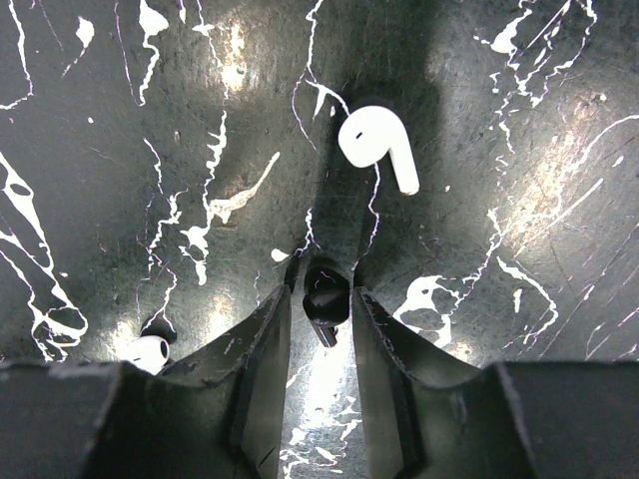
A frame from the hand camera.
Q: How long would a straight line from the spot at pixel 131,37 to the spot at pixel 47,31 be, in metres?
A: 0.025 m
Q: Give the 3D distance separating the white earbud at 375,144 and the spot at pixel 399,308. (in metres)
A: 0.071 m
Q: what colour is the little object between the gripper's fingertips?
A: shiny black
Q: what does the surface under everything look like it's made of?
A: it looks like polished marble, or something made to look like it.
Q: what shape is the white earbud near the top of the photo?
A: it has a rounded head with a straight stem sticking out of it.
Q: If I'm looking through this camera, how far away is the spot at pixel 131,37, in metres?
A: 0.112 m
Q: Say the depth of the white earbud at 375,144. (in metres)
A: 0.109 m
